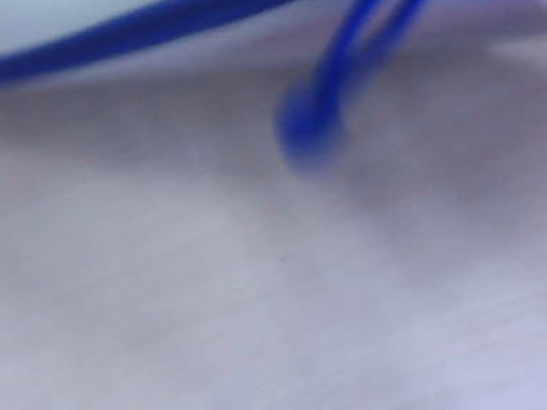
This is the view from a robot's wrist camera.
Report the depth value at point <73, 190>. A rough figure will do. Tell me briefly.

Looking through the camera, point <73, 190> is about 300mm away.

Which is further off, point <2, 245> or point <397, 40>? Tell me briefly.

Depth comparison of point <2, 245> and point <397, 40>: the farther is point <397, 40>.

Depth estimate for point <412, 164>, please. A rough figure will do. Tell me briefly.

Point <412, 164> appears at a camera distance of 309mm.

